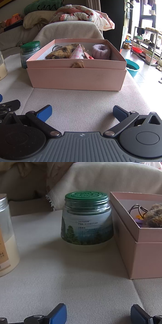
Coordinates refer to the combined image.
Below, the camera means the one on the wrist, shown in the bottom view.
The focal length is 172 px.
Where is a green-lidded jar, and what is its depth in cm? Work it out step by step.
Pixel: (85, 222)
Edge pixels: (61, 218), (112, 218)
Apparent span = 112 − 61 = 51 px
Real span ≈ 7.4 cm
Distance = focal length × real span ÷ apparent span = 172 × 7.4 ÷ 51 = 25.0 cm
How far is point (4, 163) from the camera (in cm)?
71.0
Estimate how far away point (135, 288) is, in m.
0.196
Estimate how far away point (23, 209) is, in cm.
66.1
